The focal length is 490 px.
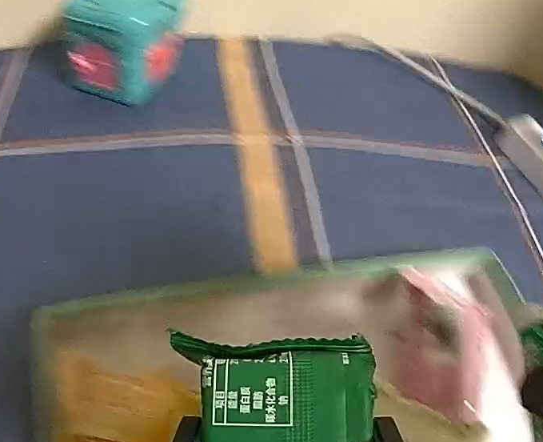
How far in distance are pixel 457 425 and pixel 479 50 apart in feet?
1.569

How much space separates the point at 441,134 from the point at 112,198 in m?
0.299

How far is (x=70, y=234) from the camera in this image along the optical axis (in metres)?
0.296

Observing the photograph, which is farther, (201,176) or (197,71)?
(197,71)

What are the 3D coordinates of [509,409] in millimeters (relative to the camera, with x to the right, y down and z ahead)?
(156, 117, 274)

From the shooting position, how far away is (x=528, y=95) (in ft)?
1.829

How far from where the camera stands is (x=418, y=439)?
0.702 feet

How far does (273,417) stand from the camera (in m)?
0.104

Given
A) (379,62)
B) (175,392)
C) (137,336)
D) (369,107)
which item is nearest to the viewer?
(175,392)

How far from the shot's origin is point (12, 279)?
0.269 meters

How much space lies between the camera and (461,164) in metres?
0.420

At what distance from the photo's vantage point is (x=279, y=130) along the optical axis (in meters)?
0.392

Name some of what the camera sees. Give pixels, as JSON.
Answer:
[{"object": "tray", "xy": [41, 396]}]

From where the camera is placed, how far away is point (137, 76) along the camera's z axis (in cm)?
36.5

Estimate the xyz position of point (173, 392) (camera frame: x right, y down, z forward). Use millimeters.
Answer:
(-45, 76, 208)

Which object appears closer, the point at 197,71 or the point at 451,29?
the point at 197,71

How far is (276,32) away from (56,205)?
0.968ft

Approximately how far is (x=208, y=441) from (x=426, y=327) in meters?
0.191
